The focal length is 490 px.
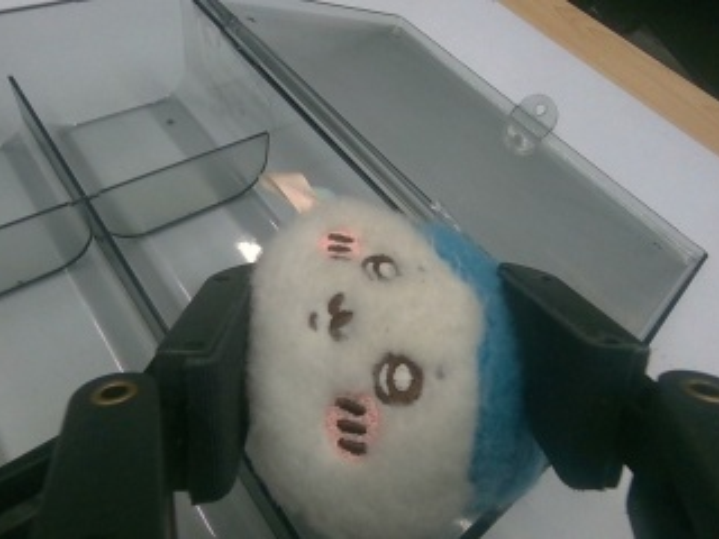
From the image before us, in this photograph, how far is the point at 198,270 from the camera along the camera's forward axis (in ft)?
0.492

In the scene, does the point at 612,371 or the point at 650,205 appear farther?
the point at 650,205

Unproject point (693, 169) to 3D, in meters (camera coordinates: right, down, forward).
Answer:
(0.157, -0.047, 0.242)

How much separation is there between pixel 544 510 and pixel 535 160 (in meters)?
0.143

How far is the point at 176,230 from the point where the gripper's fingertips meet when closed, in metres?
0.078

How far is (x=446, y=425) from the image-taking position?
0.078m

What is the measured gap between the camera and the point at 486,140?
0.219 m

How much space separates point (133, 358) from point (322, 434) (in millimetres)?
78

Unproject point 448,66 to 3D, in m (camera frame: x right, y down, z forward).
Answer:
(0.044, -0.102, 0.249)

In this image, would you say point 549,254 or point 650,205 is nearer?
point 549,254

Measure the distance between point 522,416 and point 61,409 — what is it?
11.0 cm

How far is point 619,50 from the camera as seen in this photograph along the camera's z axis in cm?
34.0

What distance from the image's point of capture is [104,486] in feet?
0.151

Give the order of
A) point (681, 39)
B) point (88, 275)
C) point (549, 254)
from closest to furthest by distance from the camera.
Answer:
point (88, 275) < point (549, 254) < point (681, 39)

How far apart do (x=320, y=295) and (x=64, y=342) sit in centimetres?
9.2

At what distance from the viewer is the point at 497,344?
8.4 centimetres

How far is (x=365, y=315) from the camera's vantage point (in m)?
0.078

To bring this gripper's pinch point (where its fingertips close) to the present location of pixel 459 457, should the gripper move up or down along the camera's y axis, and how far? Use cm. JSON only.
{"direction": "down", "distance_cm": 2.1}

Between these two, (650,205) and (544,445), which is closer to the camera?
(544,445)

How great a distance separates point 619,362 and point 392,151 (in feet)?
0.481

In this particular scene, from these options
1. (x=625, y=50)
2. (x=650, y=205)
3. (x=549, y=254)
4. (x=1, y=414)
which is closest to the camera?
(x=1, y=414)

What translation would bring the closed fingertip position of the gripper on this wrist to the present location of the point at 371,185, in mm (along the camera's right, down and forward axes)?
(2, -30, 12)

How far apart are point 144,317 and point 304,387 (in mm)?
78

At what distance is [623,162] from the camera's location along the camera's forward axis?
0.769ft

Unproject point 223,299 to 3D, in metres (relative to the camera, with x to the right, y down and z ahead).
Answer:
(-0.022, 0.005, 0.079)

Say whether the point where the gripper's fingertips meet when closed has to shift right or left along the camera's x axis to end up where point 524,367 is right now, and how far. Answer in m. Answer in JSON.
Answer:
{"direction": "right", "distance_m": 0.027}

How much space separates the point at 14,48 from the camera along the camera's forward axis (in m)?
0.143
